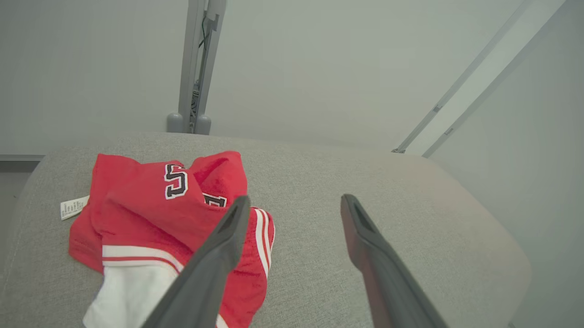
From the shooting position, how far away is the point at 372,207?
383mm

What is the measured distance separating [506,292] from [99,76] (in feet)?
2.994

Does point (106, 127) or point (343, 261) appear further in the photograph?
point (106, 127)

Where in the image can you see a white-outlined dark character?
[176,181]

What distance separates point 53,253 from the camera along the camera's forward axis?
20.6 cm

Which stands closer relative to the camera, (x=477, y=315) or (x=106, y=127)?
(x=477, y=315)

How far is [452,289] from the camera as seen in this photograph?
12.73 inches

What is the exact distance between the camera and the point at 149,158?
0.304 metres

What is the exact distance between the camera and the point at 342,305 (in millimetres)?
242

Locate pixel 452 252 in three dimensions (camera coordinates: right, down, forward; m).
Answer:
(0.280, 0.121, 0.384)

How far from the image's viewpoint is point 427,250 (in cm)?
35.8

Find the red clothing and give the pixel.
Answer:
(136, 214)

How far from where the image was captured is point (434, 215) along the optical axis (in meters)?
0.444

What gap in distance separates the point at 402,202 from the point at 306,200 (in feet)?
0.703

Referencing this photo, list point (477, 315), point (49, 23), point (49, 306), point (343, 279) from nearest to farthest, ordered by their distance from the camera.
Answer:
point (49, 306) < point (343, 279) < point (477, 315) < point (49, 23)

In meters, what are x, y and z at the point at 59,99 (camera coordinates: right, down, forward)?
(-0.524, -0.190, 0.483)

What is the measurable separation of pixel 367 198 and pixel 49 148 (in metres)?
0.785

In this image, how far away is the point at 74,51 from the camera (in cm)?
42.5

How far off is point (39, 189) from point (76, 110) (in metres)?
0.408
